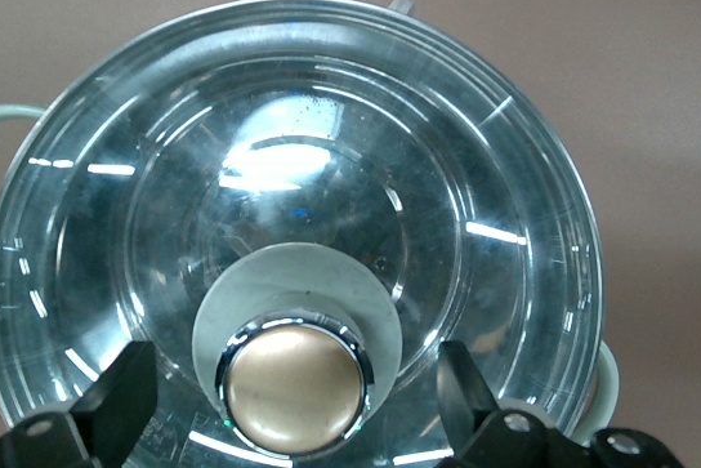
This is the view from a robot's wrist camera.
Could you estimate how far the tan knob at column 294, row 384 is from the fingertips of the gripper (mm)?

26

